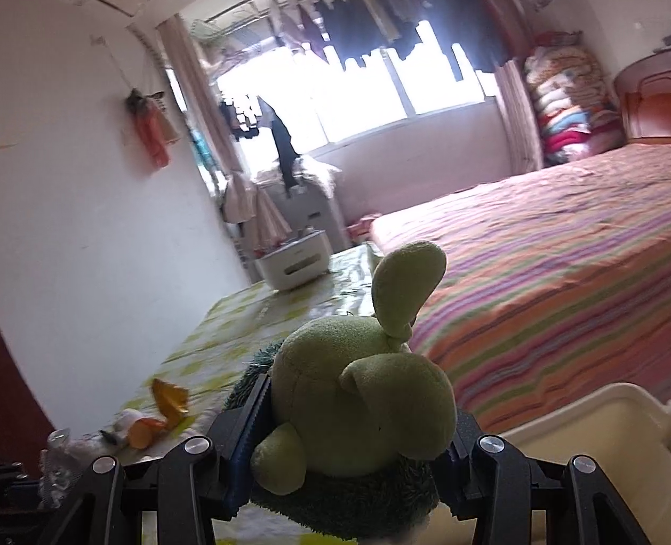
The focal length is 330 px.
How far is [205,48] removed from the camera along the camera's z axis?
75.01 inches

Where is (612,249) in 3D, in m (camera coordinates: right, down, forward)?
(0.429, -0.049, 0.375)

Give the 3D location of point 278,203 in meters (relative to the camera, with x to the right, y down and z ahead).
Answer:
(-0.387, -0.471, 2.175)

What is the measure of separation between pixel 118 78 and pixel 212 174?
2.791 ft

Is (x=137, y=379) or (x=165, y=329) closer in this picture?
(x=137, y=379)

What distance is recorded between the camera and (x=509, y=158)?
256.0 cm

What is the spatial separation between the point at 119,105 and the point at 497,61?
250.3 centimetres

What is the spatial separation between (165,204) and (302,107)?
180.4cm

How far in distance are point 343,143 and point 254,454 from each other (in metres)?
2.849

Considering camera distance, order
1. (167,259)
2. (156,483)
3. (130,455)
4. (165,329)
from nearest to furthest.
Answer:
(156,483), (130,455), (165,329), (167,259)

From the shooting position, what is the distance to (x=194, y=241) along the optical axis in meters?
1.462

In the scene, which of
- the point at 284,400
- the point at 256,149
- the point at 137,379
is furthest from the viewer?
the point at 256,149

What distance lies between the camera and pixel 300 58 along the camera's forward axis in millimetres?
2412

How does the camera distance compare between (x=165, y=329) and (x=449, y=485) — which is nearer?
(x=449, y=485)

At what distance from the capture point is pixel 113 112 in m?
1.037

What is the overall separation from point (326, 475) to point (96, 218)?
1.139m

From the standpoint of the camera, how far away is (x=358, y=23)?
187.8cm

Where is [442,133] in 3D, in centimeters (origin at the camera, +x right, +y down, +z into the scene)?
(92.6, -124.1, 259.3)

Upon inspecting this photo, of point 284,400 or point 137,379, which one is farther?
point 137,379

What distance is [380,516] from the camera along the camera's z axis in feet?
0.274

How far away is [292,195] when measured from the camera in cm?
216.3

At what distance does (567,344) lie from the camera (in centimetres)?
34.2

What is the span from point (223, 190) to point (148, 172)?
0.672 meters
